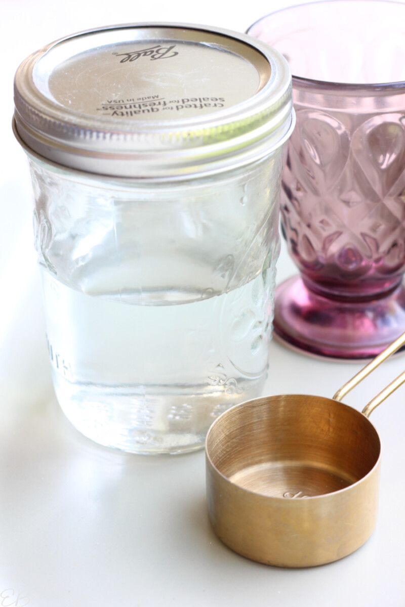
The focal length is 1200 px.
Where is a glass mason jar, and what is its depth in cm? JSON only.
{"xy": [157, 225], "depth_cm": 40.6}
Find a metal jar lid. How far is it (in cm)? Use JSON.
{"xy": [152, 101], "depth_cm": 37.7}
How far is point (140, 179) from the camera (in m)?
0.360
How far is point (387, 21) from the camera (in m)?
0.500
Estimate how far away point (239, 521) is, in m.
0.376
